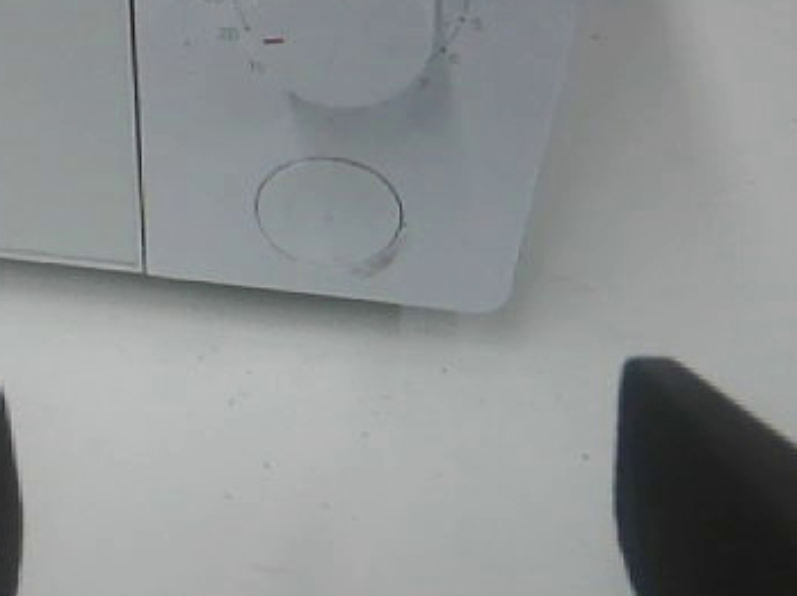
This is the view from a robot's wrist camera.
Is the gripper going to be short of the timer knob at (348, 7) even after moving 3.4 inches in the direction it points?

Yes.

Along the approach vector, what's the offset from the TCP to the round door button at (332, 218)?

5.8 inches.

In the wrist camera, up or down from the end effector centerline, how far is the timer knob at (348, 7)?

Up: 0.8 inches.

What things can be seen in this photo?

A microwave with a dial and round button, a white surface, black gripper fingers

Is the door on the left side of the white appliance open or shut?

The door looks shut.

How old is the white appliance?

Can't tell from the photo

